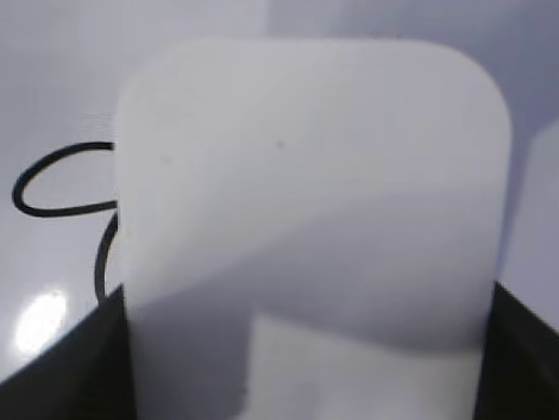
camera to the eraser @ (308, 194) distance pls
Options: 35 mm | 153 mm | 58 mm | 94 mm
94 mm
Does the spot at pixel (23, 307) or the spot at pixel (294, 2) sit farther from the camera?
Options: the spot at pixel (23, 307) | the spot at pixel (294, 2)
the spot at pixel (23, 307)
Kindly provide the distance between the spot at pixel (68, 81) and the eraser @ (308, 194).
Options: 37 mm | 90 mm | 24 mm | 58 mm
90 mm
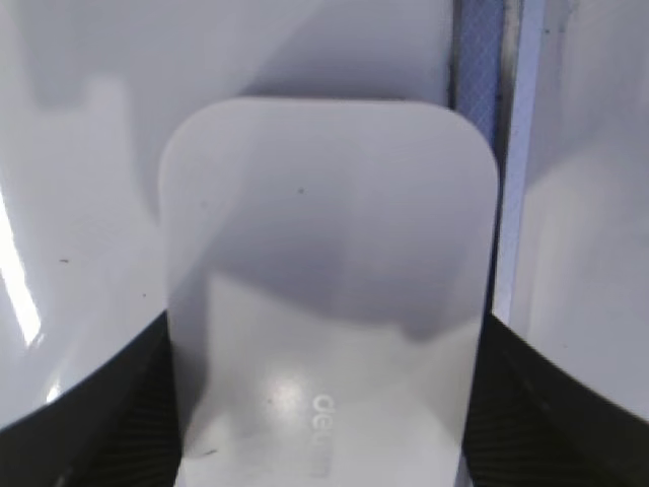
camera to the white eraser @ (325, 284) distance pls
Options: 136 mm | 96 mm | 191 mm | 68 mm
96 mm
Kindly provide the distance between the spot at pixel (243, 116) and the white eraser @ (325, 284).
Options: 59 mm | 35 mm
35 mm
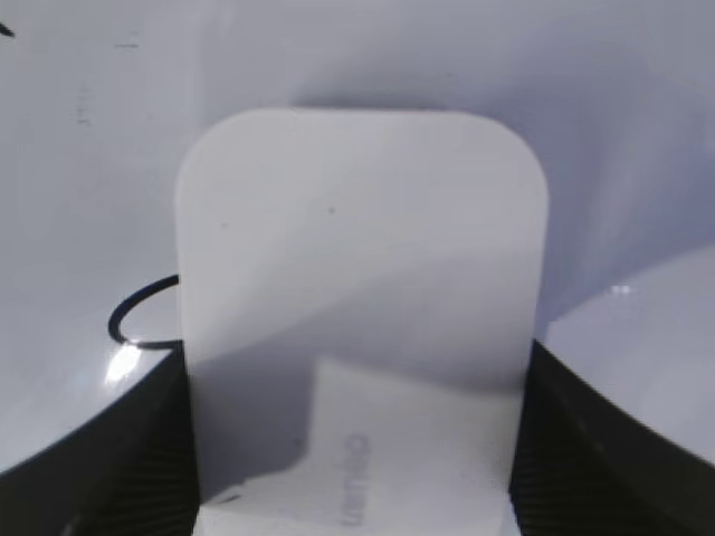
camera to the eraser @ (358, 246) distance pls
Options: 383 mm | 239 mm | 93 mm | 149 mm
93 mm
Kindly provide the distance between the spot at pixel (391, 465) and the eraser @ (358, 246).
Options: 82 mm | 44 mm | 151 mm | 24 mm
44 mm
